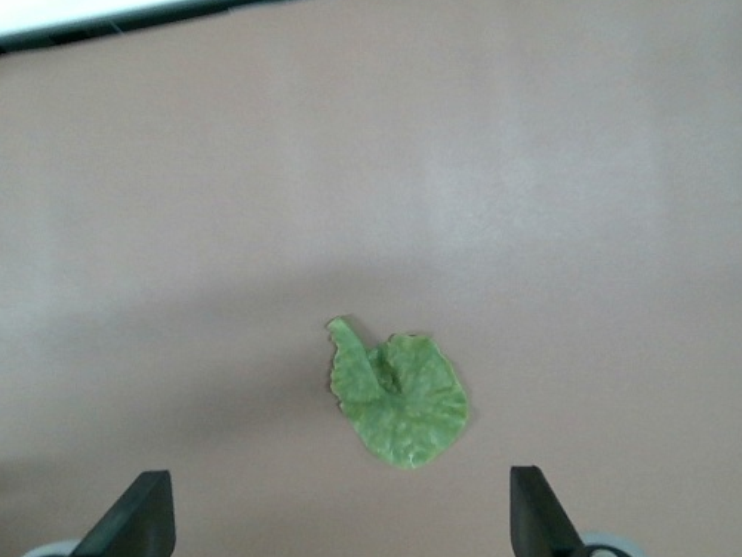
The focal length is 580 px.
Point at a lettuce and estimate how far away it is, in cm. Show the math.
Location: (400, 400)
Endpoints: (345, 414), (441, 351)
Size in the image = √((441 − 345)² + (414 − 351)²) = 115 px
Actual size ≈ 10.1 cm
Depth = focal length × actual size ÷ size in the image = 580 × 10.1 ÷ 115 = 50.9 cm
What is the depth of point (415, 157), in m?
0.50
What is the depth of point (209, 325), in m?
0.51
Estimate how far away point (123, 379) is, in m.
0.52
